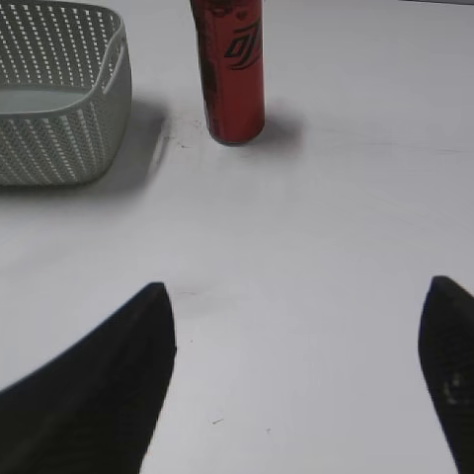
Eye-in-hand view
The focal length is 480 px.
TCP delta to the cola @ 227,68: Left: 5 cm; up: 2 cm; forward: 31 cm.
